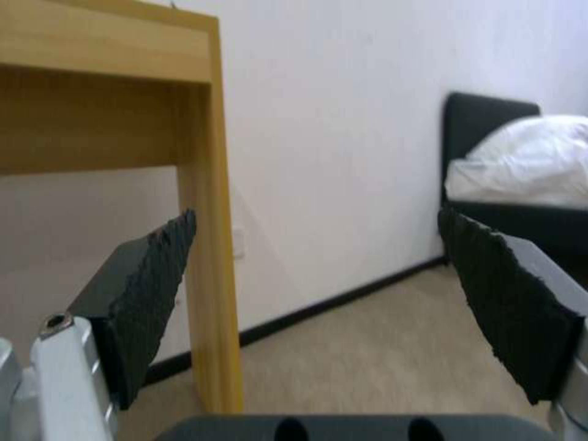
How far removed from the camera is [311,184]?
137.0 cm

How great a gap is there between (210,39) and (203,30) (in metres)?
0.018

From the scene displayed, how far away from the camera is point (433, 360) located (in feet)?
3.499

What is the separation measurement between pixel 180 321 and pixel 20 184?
55.8cm

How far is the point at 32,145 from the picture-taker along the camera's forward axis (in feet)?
2.555

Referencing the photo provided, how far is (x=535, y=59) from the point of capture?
8.236ft

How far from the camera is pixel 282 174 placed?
1.285 meters

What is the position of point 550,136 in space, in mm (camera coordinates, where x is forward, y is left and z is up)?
(1578, -1359, 339)

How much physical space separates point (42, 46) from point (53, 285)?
61.4 cm

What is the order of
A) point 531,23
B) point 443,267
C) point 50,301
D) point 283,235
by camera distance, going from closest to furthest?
point 50,301
point 283,235
point 443,267
point 531,23

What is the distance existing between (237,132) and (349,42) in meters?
0.666

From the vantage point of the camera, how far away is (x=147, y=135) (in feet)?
3.010

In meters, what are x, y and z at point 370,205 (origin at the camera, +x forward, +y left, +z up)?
(1.584, -0.405, 0.063)

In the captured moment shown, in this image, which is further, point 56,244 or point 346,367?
point 346,367

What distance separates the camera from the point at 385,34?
1544mm

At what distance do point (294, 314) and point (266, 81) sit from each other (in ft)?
2.515

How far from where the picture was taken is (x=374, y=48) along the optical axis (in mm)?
1513

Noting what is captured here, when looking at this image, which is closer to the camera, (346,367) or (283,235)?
(346,367)

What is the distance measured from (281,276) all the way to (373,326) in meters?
0.439

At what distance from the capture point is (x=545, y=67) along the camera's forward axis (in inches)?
103.45

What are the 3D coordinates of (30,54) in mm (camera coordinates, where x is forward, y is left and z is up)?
(491, 433, 206)

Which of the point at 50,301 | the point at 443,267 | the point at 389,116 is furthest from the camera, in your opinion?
the point at 443,267

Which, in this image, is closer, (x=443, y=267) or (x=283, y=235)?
(x=283, y=235)
